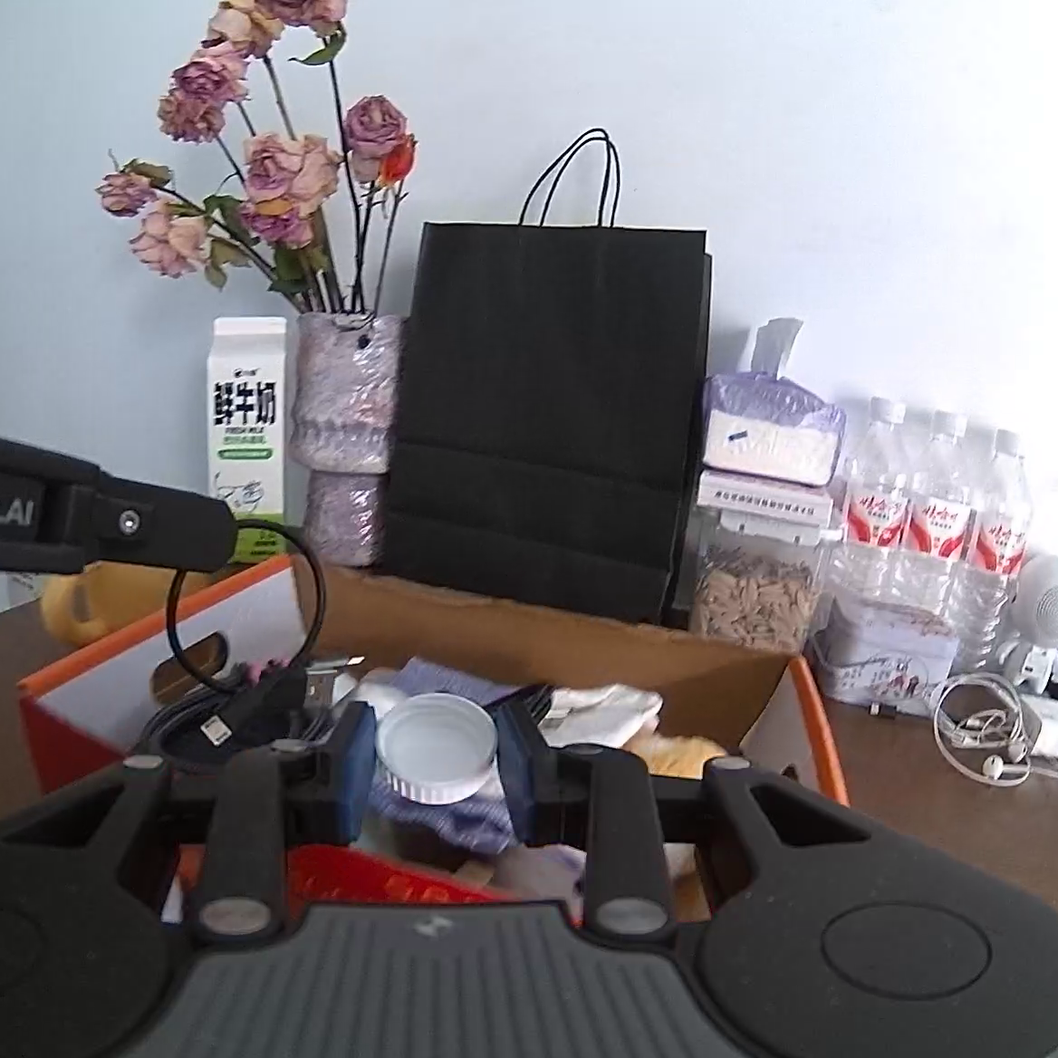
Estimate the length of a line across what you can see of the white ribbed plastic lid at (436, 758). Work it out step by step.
True size ~ 2.3 cm
Edge pixels: (436, 693), (436, 805)
Apparent size = 805 - 693 = 112 px
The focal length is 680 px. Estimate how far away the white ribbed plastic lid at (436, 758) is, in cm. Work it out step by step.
Distance from the camera = focal length * true size / apparent size = 680 * 2.3 / 112 = 14.0 cm
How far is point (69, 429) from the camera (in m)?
0.992
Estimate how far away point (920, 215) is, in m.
0.420
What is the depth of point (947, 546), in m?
0.443
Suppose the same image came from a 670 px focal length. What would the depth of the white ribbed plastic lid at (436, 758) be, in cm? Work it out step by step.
Distance from the camera = focal length * true size / apparent size = 670 * 2.3 / 112 = 13.8 cm
